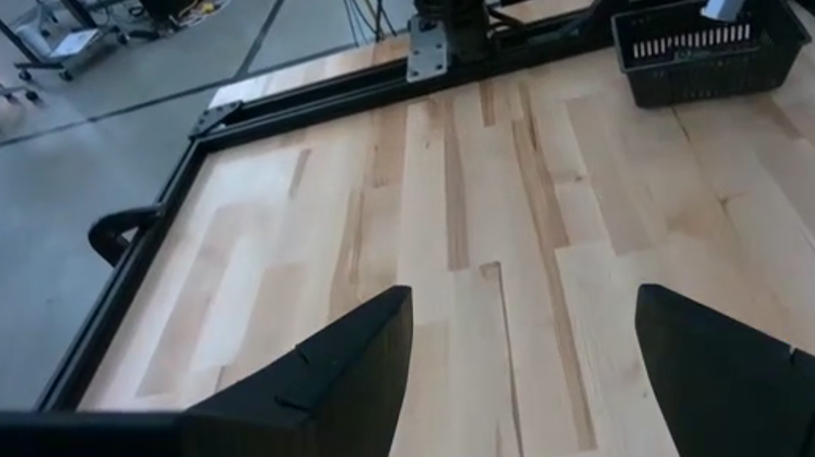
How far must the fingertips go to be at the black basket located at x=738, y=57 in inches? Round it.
About 16 in.
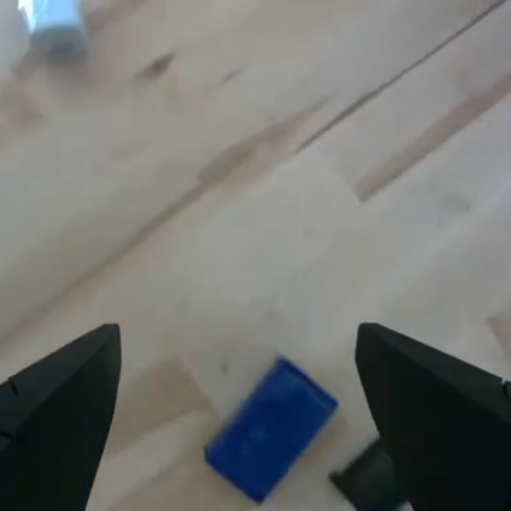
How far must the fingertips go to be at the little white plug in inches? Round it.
About 7 in.
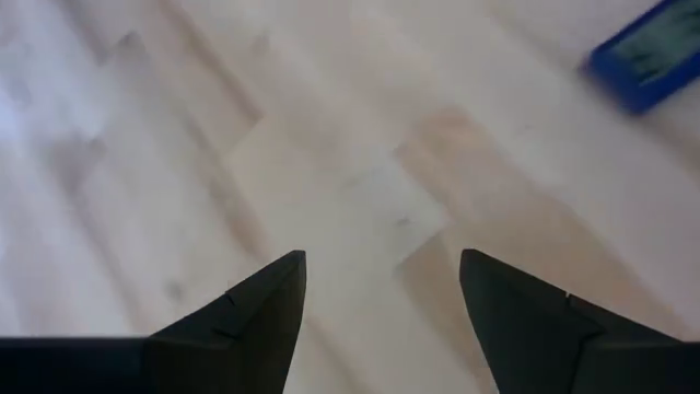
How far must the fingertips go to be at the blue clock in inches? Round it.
About 5 in.
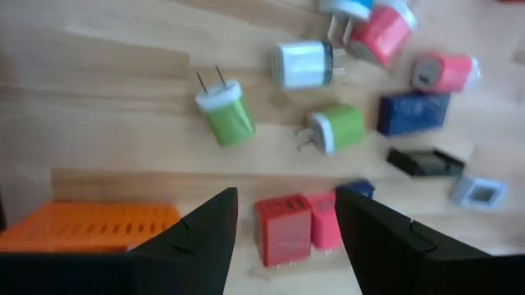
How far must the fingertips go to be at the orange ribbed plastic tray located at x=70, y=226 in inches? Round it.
About 5 in.
